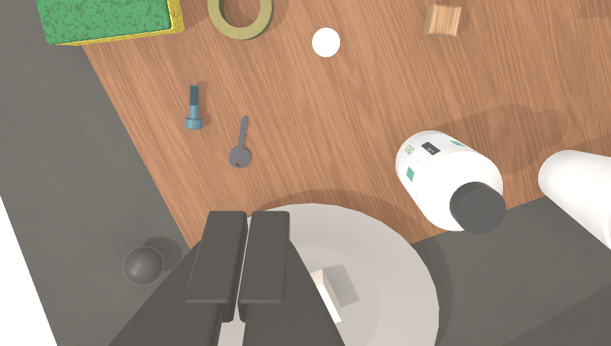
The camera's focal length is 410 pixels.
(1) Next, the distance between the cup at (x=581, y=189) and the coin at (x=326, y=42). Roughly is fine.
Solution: That's roughly 0.22 m.
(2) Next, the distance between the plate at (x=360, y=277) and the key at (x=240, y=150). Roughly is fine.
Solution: That's roughly 0.17 m.
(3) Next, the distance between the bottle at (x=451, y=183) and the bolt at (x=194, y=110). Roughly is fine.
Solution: That's roughly 0.21 m.
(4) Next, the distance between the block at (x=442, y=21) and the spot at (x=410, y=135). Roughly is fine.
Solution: That's roughly 0.10 m.
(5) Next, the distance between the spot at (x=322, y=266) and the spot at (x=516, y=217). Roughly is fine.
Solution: That's roughly 0.19 m.
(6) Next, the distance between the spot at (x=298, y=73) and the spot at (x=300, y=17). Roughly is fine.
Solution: That's roughly 0.04 m.
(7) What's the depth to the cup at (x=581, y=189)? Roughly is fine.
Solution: 0.30 m from the camera.
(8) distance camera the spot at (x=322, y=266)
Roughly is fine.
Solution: 0.39 m from the camera.
